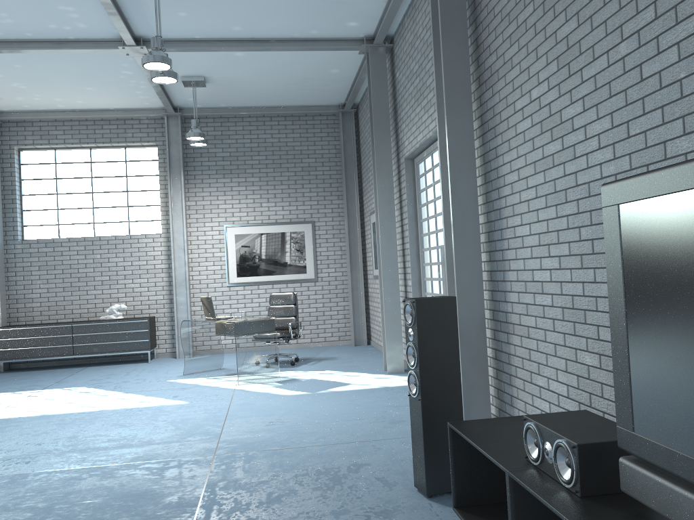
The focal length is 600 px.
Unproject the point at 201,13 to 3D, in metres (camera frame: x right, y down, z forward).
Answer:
(-1.52, -2.58, 6.28)

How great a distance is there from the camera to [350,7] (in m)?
6.33

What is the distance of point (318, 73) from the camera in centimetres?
835

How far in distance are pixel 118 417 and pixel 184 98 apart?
536 centimetres

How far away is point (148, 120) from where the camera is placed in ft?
32.1

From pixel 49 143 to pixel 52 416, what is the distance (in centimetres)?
547

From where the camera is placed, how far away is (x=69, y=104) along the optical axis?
9142 mm

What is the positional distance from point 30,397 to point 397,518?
5422 millimetres

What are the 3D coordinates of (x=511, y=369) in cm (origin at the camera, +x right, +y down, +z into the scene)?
(113, 75, 412)

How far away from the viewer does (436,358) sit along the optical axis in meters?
3.18

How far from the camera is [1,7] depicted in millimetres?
5911

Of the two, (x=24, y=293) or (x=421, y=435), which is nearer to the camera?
(x=421, y=435)

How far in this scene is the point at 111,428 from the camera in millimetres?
5096

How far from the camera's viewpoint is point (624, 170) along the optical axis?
2.71 meters

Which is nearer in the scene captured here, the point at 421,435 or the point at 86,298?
the point at 421,435

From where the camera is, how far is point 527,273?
149 inches

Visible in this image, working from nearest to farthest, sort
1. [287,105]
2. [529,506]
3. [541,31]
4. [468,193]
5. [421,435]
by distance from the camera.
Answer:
[529,506], [421,435], [541,31], [468,193], [287,105]

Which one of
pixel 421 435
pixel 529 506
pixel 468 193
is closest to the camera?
pixel 529 506

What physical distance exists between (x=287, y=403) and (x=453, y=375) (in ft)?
9.26

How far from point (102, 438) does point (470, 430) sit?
11.1 ft

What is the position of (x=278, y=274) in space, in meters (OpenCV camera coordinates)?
(-1.13, 0.24, 9.97)

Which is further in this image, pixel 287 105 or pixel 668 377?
pixel 287 105

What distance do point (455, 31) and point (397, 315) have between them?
3.58 meters
